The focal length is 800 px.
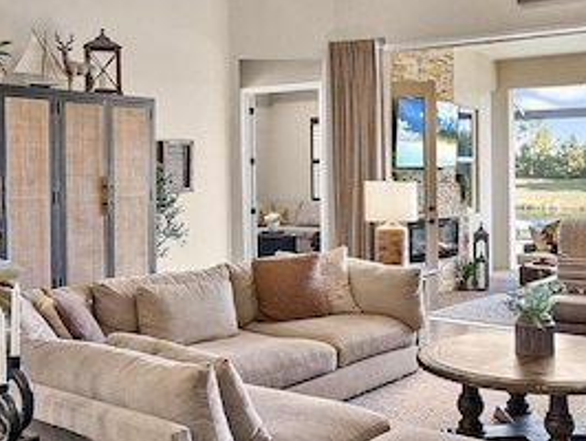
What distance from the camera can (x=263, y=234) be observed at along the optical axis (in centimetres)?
968

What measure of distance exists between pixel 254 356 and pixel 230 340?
1.28 ft

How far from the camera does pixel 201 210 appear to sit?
7728 mm

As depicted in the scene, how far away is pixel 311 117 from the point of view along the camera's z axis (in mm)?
10455

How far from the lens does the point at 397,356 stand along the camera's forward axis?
16.3ft

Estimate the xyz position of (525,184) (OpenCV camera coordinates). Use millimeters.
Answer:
(3467, -542, 11581)

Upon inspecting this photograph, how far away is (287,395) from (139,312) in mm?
1370

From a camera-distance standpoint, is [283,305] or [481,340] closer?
[481,340]

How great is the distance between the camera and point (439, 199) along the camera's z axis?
898cm

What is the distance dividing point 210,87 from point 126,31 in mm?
992

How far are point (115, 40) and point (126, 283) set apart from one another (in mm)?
3181

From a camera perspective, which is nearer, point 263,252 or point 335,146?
point 335,146

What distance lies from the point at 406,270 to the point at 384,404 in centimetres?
93

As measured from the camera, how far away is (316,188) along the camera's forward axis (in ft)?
34.0

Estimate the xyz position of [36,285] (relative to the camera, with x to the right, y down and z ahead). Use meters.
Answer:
(-1.71, 0.45, 5.81)

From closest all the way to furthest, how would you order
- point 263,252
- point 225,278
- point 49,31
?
point 225,278
point 49,31
point 263,252

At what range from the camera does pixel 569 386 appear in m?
3.17

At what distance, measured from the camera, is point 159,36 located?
7.31 m

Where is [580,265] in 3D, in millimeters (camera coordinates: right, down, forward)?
(2005, 316, 5361)

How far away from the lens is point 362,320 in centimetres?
492

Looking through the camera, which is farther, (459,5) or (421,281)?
(459,5)

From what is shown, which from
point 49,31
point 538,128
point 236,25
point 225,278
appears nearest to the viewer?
point 225,278

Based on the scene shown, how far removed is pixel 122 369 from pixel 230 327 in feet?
7.09
